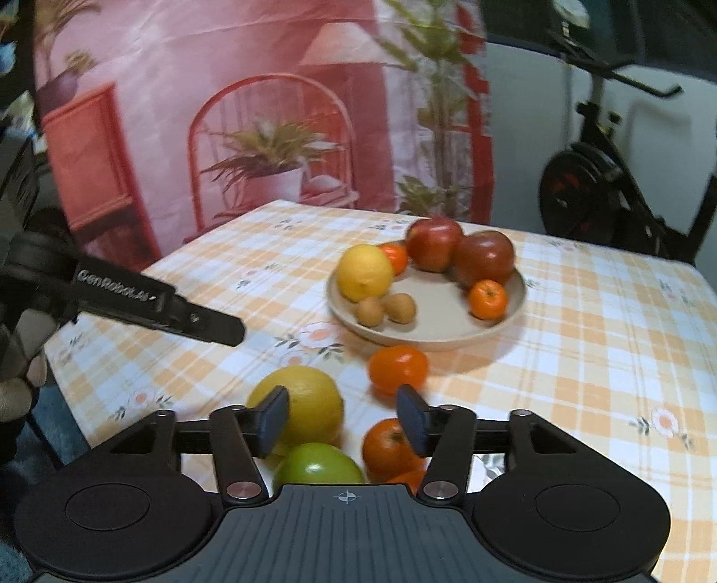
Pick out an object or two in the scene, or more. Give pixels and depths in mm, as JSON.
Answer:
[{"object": "green apple", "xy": [321, 467], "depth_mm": 149}, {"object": "orange mandarin", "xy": [398, 369], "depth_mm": 218}]

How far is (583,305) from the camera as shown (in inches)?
11.16

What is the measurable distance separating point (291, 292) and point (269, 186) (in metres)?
0.488

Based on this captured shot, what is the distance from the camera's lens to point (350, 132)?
2.492 feet

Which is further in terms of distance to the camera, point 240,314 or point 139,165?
point 139,165

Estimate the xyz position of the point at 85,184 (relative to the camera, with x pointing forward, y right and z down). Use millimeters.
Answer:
(548, -586, -295)

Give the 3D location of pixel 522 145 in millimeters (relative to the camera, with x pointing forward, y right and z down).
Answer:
(1241, 822, -779)

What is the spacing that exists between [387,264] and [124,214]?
2.175 feet

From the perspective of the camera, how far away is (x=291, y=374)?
188 millimetres

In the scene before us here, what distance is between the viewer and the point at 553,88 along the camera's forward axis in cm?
106.7

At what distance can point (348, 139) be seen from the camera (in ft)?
2.519

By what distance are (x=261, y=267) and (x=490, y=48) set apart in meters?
1.441

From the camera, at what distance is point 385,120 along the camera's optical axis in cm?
77.4

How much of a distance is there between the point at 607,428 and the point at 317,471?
0.196 m

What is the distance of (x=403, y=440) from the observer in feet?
0.555

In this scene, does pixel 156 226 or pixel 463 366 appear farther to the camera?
pixel 156 226

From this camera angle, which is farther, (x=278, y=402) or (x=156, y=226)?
(x=156, y=226)

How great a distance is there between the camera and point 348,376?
0.259m
